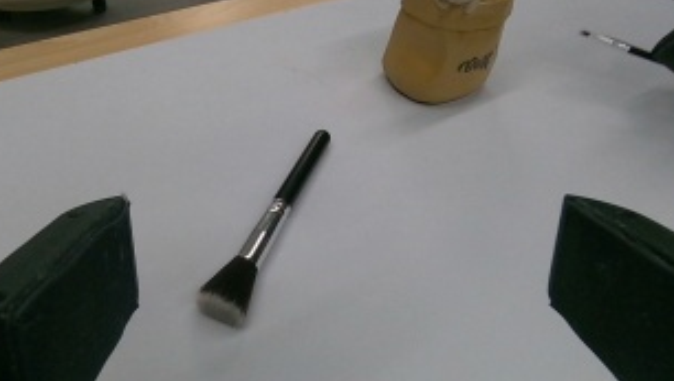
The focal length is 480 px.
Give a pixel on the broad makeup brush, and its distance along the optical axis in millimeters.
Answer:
(263, 234), 253 millimeters

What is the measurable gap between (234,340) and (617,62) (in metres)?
0.411

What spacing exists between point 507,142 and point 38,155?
1.038ft

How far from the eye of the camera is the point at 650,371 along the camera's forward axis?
7.6 cm

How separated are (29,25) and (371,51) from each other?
67.89 inches

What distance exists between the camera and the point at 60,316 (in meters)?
0.064

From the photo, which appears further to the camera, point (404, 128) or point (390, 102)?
point (390, 102)

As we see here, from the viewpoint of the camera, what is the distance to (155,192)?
28.0 cm

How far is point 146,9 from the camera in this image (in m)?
1.774

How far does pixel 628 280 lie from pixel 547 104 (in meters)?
0.338

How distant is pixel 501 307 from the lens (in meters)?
0.246

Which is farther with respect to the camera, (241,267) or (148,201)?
(148,201)

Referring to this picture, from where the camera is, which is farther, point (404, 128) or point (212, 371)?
point (404, 128)

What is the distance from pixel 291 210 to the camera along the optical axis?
280mm

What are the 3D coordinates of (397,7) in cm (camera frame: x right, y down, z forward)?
(6.1, -18.7, 49.5)

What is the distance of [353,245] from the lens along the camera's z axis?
26.6 centimetres

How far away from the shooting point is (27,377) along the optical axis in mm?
57

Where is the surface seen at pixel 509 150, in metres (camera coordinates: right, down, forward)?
(0.117, -0.027, 0.339)
